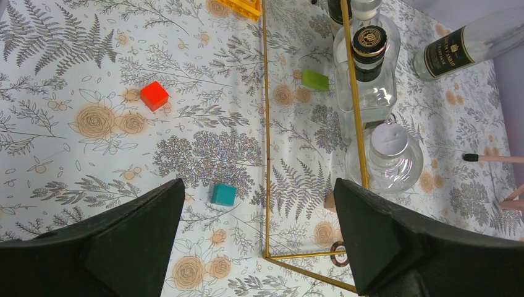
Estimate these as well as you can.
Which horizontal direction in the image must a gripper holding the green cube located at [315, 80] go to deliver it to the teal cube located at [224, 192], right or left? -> left
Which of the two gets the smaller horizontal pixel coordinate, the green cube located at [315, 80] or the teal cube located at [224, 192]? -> the teal cube
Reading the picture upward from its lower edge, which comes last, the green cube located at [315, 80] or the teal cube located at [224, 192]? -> the green cube
